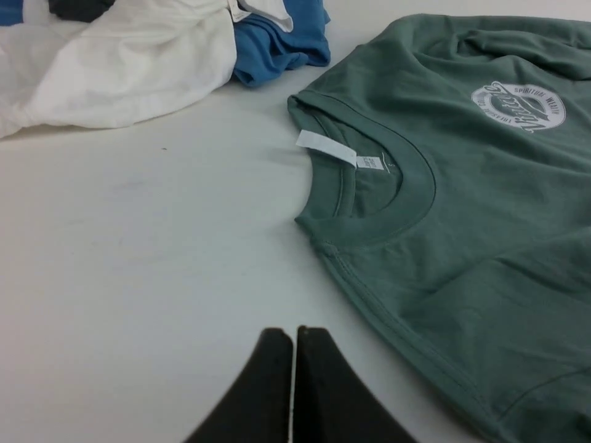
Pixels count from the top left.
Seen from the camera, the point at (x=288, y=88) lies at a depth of 48.8 centimetres.
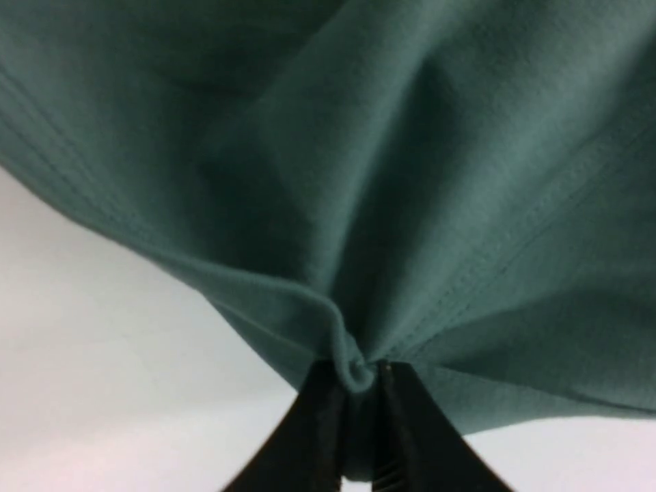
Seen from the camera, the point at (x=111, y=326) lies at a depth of 15.3 centimetres.
